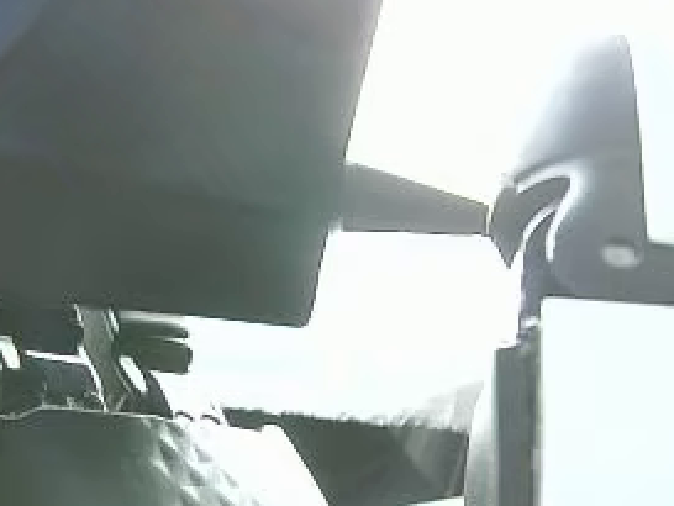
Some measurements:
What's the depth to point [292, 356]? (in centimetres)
It's 50.7 centimeters away.

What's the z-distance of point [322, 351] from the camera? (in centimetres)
Somewhere near 51.7 centimeters.

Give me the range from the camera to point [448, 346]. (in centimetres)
It's 57.3 centimeters away.

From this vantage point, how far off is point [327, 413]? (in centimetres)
Estimated at 53.8 centimeters.

